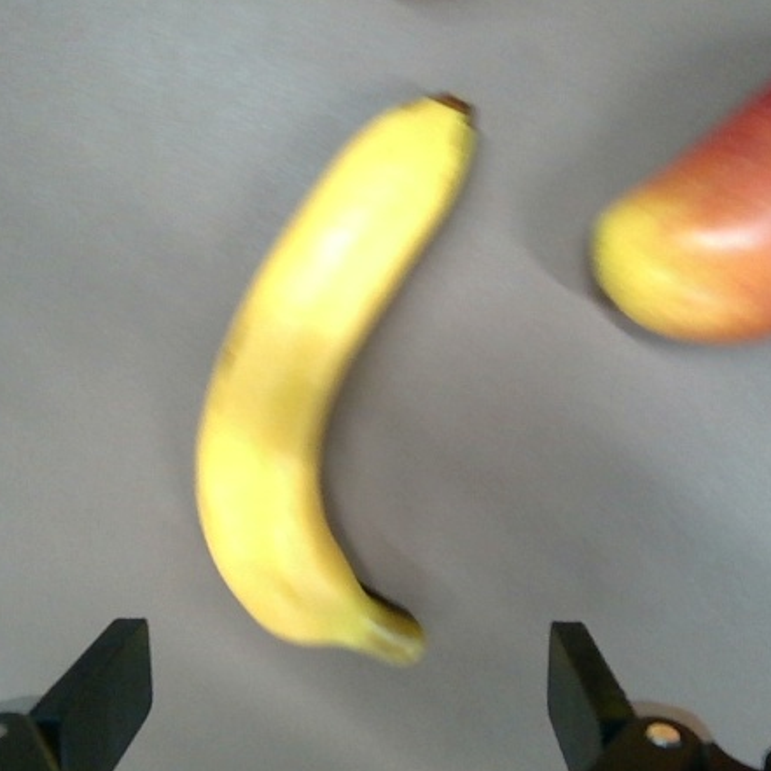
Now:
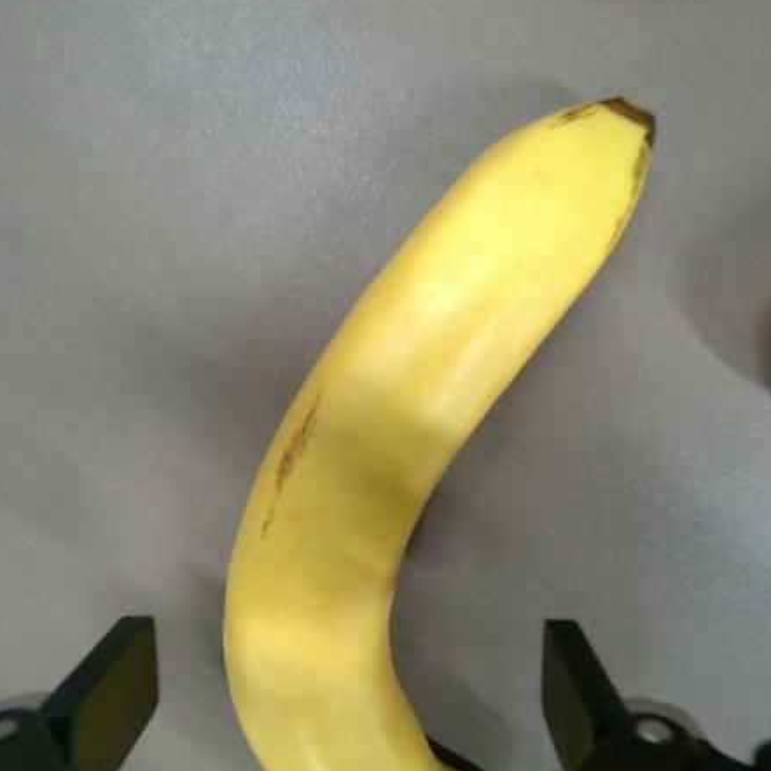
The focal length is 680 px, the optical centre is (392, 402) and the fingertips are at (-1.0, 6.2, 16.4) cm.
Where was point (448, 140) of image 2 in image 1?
[339, 130]
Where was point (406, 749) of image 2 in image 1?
[336, 579]
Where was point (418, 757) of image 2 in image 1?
[347, 586]
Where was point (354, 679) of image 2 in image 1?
[286, 513]
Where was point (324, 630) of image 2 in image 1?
[265, 478]
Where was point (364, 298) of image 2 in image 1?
[273, 250]
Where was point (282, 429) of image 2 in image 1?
[226, 340]
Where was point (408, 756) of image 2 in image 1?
[338, 584]
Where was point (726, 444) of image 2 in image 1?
[561, 341]
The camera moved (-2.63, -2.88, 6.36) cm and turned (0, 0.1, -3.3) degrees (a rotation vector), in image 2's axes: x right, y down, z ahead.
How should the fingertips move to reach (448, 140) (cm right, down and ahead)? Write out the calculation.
Same point in image 1: (339, 130)
Lens distortion: small
With the camera's turn undone = (339, 130) rotated by (0, -0.1, 3.3) degrees = (354, 127)
Shift in x = 354 - 448 = -94 px
Pixels from centre = 354 - 392 = -38 px
Depth = (focal length * move right - pixels from centre * move ahead) / shift = (680 * (-2.63) - (-38) * 6.36) / (-94) = (-1788.4 - (-241.68)) / (-94) = -1546.72 / (-94) = 16.5 cm
Right of the camera = (x - centre x) * depth / focal length = (448 - 392) * 16.5 / 680 = 1.4 cm
Down from the camera = (y - centre y) * depth / focal length = (140 - 402) * 16.5 / 680 = -6.4 cm
Offset = (right, down, depth) - fingertips = (1.4, -6.4, 16.5) - (-1.0, 6.2, 16.4) = (2.4, -12.6, 0.1) cm
If I closed now, would that point be between the fingertips? no
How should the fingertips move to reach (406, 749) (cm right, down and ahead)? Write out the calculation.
Same point in image 1: (336, 579)
Lens distortion: small
With the camera's turn undone = (336, 579) rotated by (0, -0.1, 3.3) degrees = (325, 575)
Shift in y = 575 - 749 = -174 px
Pixels from centre = 575 - 402 = 173 px
Depth = (focal length * move down - pixels from centre * move ahead) / shift = (680 * (-2.88) - 173 * 6.36) / (-174) = (-1958.4 - 1100.28) / (-174) = -3058.68 / (-174) = 17.6 cm
Right of the camera = (x - centre x) * depth / focal length = (406 - 392) * 17.6 / 680 = 0.4 cm
Down from the camera = (y - centre y) * depth / focal length = (749 - 402) * 17.6 / 680 = 9.0 cm
Offset = (right, down, depth) - fingertips = (0.4, 9.0, 17.6) - (-1.0, 6.2, 16.4) = (1.4, 2.8, 1.2) cm
If I closed now, would that point be between the fingertips? no
